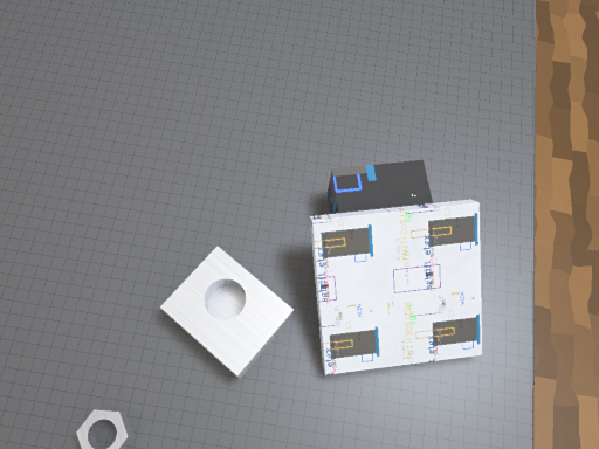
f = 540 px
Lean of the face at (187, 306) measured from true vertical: 90°
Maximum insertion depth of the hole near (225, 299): 2 centimetres
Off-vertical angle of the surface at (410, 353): 59°
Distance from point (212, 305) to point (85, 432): 10 centimetres
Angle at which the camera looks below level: 70°
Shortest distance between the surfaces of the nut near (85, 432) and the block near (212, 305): 6 centimetres
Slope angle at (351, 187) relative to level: 0°
